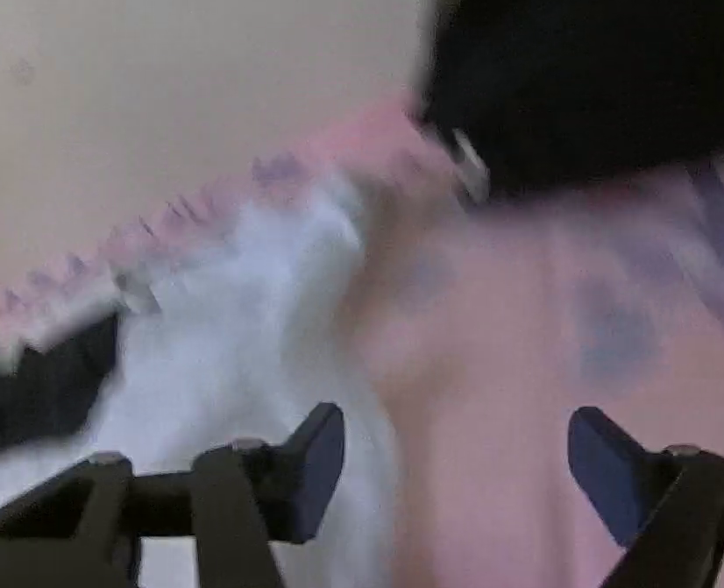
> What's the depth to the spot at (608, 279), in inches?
That's 11.5 in.
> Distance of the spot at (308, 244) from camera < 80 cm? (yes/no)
Yes
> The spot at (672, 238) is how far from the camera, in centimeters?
About 29.0 cm.
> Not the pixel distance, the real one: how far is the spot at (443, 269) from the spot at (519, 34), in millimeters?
Roughly 142 mm.
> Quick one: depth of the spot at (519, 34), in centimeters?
The spot at (519, 34) sits about 34.5 cm away.
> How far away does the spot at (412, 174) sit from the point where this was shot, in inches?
Around 18.3 in.
